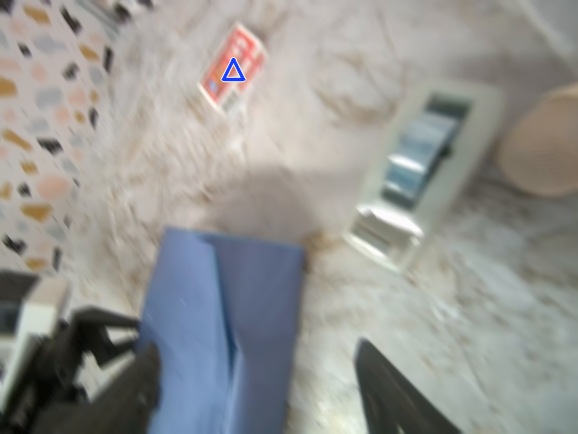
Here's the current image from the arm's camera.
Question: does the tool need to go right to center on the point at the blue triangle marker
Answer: no

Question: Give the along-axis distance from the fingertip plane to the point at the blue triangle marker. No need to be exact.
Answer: approximately 28 cm

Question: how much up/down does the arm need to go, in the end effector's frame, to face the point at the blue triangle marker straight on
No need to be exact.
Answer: 10 cm up

